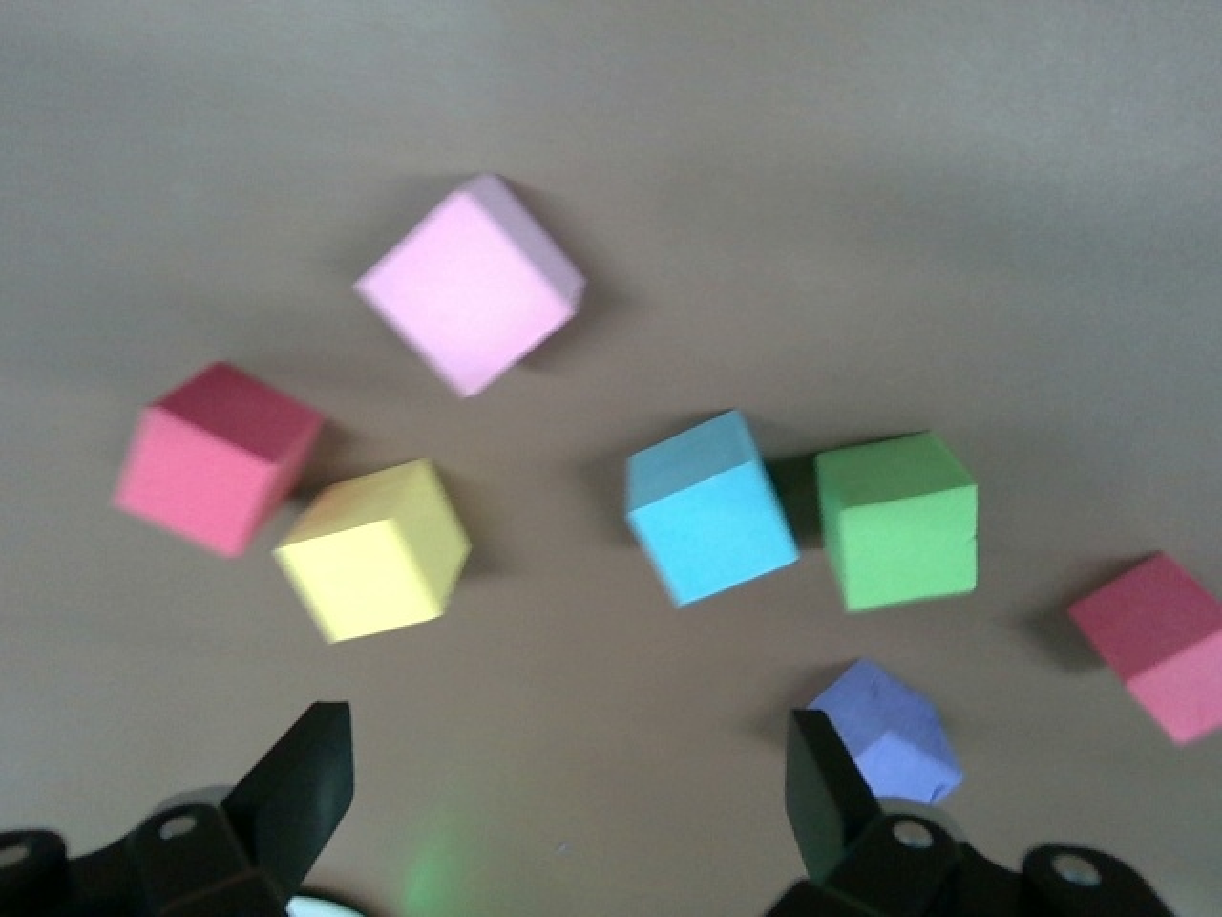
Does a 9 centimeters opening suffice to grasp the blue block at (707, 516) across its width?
Yes.
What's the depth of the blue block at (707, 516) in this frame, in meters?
The blue block at (707, 516) sits about 0.343 meters away.
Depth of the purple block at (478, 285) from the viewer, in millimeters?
Its depth is about 294 millimeters.
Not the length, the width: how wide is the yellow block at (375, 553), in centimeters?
Somewhere near 8.7 centimeters.
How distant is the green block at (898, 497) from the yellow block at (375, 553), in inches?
approx 9.7 inches
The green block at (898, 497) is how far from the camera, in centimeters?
Depth: 33.8 centimeters.
